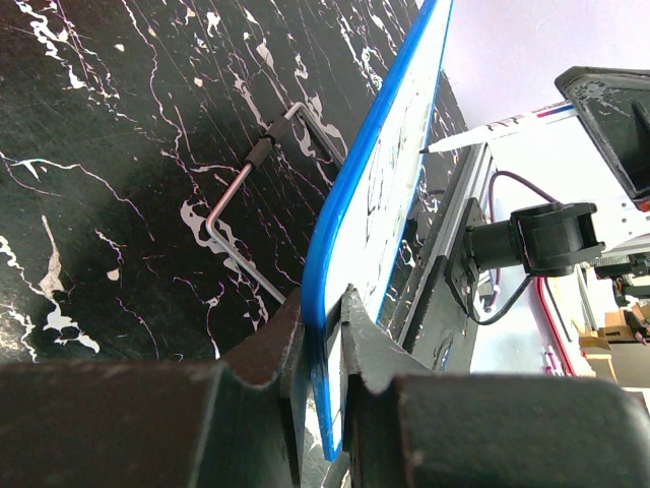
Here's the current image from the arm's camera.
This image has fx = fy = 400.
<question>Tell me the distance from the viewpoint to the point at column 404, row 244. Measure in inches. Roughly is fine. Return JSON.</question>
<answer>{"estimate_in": 17}</answer>
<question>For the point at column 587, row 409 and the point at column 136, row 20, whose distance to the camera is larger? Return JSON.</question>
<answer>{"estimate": "point at column 136, row 20"}</answer>
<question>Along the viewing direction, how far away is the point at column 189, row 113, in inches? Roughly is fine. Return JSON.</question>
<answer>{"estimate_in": 10}</answer>
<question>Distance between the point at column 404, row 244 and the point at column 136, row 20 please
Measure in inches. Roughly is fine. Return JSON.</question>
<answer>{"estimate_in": 12}</answer>
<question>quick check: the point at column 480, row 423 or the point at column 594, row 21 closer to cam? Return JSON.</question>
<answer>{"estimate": "point at column 480, row 423"}</answer>
